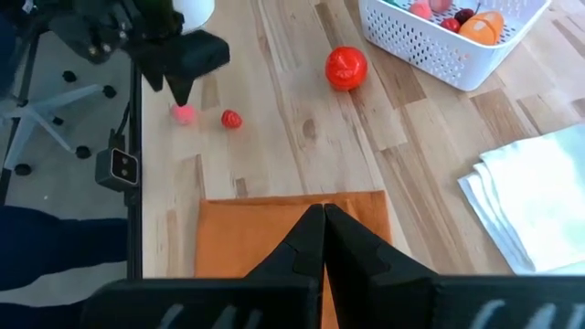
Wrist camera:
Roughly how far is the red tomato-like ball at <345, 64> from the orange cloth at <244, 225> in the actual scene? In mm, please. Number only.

233

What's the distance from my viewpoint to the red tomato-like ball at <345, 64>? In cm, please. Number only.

37.1

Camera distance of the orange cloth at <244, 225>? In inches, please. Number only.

13.7

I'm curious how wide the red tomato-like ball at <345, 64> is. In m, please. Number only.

0.052

